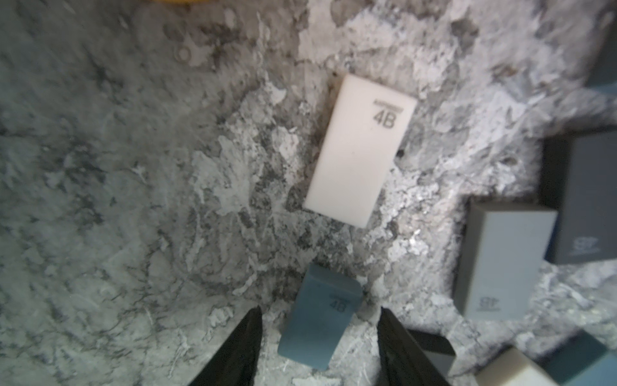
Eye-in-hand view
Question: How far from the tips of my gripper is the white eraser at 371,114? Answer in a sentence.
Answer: The straight-line distance between the gripper tips and the white eraser at 371,114 is 0.081m.

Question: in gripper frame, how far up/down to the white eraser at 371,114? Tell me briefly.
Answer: It's 0.079m up.

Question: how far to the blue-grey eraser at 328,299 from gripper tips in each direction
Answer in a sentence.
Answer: The TCP reaches the blue-grey eraser at 328,299 after a tool-frame translation of 0.005m to the right, 0.013m up and 0.001m back.

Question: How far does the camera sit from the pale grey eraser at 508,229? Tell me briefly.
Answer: The depth of the pale grey eraser at 508,229 is 0.076m.

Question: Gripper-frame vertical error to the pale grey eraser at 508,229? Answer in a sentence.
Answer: Aligning the fingers with the pale grey eraser at 508,229, as seen in the wrist camera, takes a vertical move of 0.044m up.

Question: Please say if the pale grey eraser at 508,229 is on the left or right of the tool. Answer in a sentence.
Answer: Relative to the end effector, the pale grey eraser at 508,229 falls on the right.

